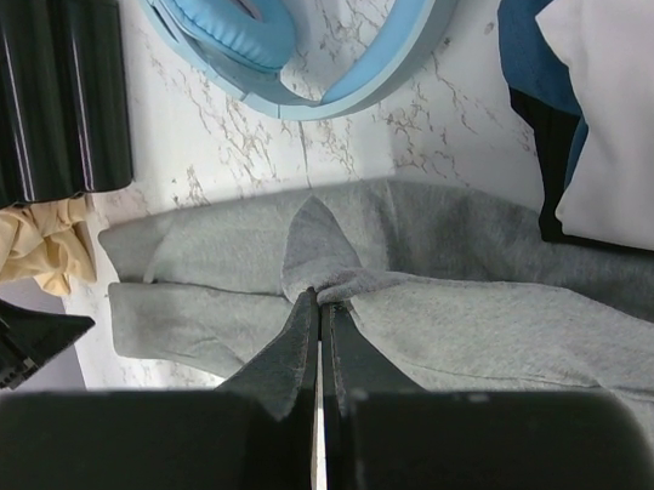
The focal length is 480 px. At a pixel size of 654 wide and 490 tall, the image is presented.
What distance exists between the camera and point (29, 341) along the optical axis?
0.488 metres

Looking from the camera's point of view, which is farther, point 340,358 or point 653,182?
point 653,182

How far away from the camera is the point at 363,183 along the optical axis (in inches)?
13.25

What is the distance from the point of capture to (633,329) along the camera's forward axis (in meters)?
0.219

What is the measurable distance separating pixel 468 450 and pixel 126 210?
1.943 feet

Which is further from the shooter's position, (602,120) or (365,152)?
(365,152)

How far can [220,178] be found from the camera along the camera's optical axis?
0.439 metres

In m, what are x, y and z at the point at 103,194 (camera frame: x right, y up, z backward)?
(-0.280, 0.063, -0.592)

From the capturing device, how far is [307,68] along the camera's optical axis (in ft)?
1.127

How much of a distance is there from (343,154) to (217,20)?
0.400 ft

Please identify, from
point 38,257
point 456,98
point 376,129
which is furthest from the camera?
point 38,257

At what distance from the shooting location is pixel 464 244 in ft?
0.941

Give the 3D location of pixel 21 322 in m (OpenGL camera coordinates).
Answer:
(-0.318, -0.080, -0.491)

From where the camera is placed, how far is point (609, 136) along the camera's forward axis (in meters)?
0.183

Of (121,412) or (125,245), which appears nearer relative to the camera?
(121,412)

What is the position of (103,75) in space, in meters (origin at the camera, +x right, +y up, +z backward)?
(-0.223, 0.169, -0.467)

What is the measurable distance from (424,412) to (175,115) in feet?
1.551

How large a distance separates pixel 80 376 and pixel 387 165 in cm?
76.9

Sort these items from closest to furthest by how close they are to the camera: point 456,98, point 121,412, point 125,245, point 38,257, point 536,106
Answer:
point 121,412 → point 536,106 → point 456,98 → point 125,245 → point 38,257

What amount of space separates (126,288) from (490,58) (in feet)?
1.605

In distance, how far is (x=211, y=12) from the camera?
0.272 m

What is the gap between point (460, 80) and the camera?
0.276 meters

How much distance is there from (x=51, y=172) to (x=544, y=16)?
0.442 m
